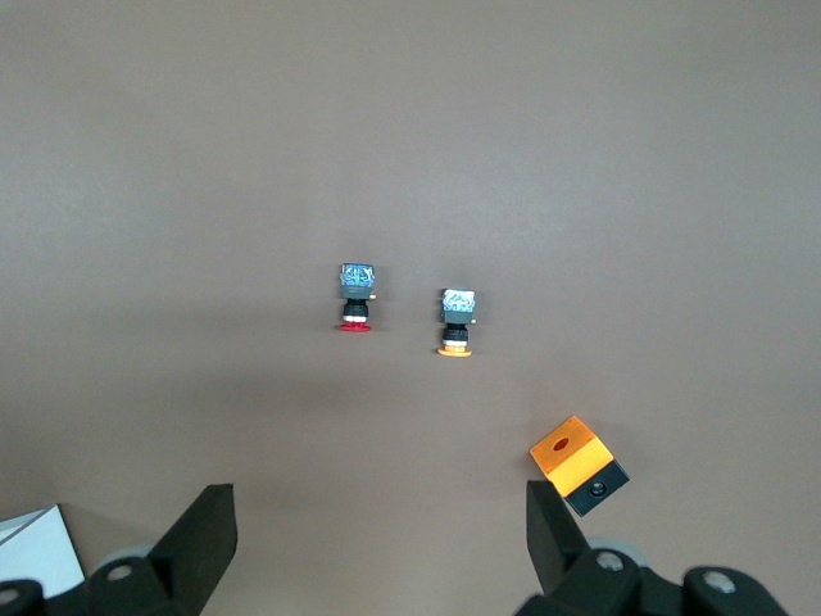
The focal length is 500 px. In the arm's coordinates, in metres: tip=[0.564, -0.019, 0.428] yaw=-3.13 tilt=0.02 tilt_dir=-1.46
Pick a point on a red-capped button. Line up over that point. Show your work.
Red-capped button: pixel (354, 298)
Going straight down, the gripper lands at: (402, 325)
Gap right in the image ≈ -0.053 m
Gap up in the image ≈ 0.035 m
Image right, in the arm's axes = (cos(yaw), sin(yaw)) = (cos(-3.13), sin(-3.13)) = (-1.000, -0.012)
Image up, in the arm's axes = (-sin(yaw), cos(yaw)) = (0.012, -1.000)
Move = gap right × image right + gap up × image up = -0.053 × (-1.000, -0.012) + 0.035 × (0.012, -1.000) = (0.053, -0.034) m
Target = tip + move = (0.564, -0.019) + (0.053, -0.034) = (0.617, -0.053) m
Distance to move = √(0.053² + (-0.034)²) = 0.063 m
Lined up to begin with (within 0.02 m)? 0.063 ≥ 0.02, so no
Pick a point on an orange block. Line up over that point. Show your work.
Orange block: pixel (576, 463)
Going straight down, the gripper lands at: (402, 325)
Gap right in the image ≈ 0.189 m
Gap up in the image ≈ -0.147 m
Image right, in the arm's axes = (cos(yaw), sin(yaw)) = (cos(-3.13), sin(-3.13)) = (-1.000, -0.012)
Image up, in the arm's axes = (-sin(yaw), cos(yaw)) = (0.012, -1.000)
Move = gap right × image right + gap up × image up = 0.189 × (-1.000, -0.012) + (-0.147) × (0.012, -1.000) = (-0.191, 0.145) m
Target = tip + move = (0.564, -0.019) + (-0.191, 0.145) = (0.373, 0.126) m
Distance to move = √((-0.191)² + 0.145²) = 0.240 m
Lined up to begin with (within 0.02 m)? 0.240 ≥ 0.02, so no
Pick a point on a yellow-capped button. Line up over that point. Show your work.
Yellow-capped button: pixel (457, 320)
Going straight down, the gripper lands at: (402, 325)
Gap right in the image ≈ 0.063 m
Gap up in the image ≈ 0.008 m
Image right, in the arm's axes = (cos(yaw), sin(yaw)) = (cos(-3.13), sin(-3.13)) = (-1.000, -0.012)
Image up, in the arm's axes = (-sin(yaw), cos(yaw)) = (0.012, -1.000)
Move = gap right × image right + gap up × image up = 0.063 × (-1.000, -0.012) + 0.008 × (0.012, -1.000) = (-0.063, -0.009) m
Target = tip + move = (0.564, -0.019) + (-0.063, -0.009) = (0.501, -0.028) m
Distance to move = √((-0.063)² + (-0.009)²) = 0.064 m
Lined up to begin with (within 0.02 m)? 0.064 ≥ 0.02, so no
